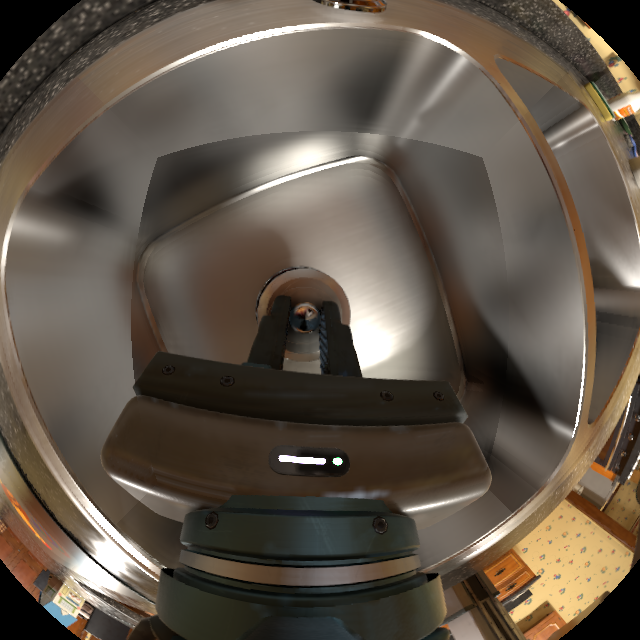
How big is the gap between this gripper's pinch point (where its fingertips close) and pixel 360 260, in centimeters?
11.3

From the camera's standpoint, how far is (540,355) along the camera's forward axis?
145 mm

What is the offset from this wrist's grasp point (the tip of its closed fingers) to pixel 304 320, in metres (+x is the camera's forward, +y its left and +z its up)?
(-0.015, 0.000, -0.006)

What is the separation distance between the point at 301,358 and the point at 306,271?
6.2 centimetres

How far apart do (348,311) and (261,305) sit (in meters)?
0.062

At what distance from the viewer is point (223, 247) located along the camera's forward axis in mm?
231

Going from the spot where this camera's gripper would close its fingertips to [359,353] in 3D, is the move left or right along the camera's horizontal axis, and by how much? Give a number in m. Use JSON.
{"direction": "right", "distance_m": 0.053}

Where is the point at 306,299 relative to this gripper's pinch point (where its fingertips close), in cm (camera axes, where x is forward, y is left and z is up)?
(0.2, -0.1, 0.8)

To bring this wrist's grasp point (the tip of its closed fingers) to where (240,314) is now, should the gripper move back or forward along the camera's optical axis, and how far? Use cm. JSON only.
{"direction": "forward", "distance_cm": 7.6}

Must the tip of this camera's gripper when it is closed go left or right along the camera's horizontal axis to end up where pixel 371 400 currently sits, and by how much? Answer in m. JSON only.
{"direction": "right", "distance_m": 0.026}

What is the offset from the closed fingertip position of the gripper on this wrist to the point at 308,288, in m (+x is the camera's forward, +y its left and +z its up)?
(0.002, -0.002, 0.016)

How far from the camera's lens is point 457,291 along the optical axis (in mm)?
235

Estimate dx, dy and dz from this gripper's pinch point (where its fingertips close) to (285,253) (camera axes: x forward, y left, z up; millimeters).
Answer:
(74, 25, 62)

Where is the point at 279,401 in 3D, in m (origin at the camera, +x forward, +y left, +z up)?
(0.065, 0.012, -0.023)

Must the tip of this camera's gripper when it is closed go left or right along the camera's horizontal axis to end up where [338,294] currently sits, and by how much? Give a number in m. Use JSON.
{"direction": "right", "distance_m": 0.023}

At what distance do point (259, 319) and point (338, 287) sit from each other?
0.199ft

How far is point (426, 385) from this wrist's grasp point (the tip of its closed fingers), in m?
0.101

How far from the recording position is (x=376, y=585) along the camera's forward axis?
2.2 cm

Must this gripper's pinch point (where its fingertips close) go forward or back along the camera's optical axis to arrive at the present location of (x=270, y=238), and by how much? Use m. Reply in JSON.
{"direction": "forward", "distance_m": 0.071}

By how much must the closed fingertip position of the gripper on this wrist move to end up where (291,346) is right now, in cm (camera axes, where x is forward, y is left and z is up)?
(0.6, 1.0, -2.5)
